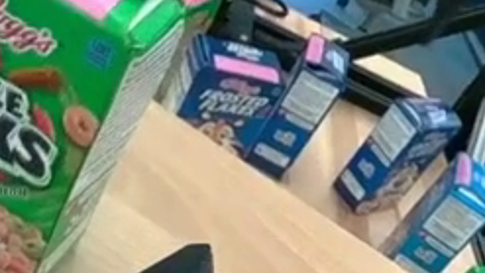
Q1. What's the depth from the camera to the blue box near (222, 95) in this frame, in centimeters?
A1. 50.7 centimeters

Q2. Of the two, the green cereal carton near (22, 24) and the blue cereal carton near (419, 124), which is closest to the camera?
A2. The green cereal carton

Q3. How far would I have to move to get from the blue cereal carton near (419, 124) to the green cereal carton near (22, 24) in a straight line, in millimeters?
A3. 478 millimeters

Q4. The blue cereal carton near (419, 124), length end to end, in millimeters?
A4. 142 millimeters

